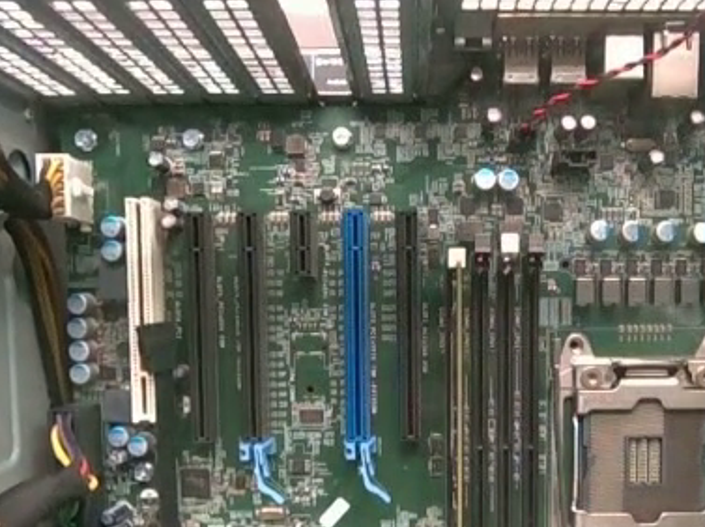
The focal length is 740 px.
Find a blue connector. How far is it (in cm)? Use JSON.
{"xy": [356, 227], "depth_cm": 28.6}
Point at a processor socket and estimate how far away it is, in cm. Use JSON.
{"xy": [644, 447], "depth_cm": 30.0}
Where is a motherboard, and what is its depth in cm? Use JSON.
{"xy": [472, 324], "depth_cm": 29.5}
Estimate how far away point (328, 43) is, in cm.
23.0
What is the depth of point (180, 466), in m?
0.299
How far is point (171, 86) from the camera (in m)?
0.268
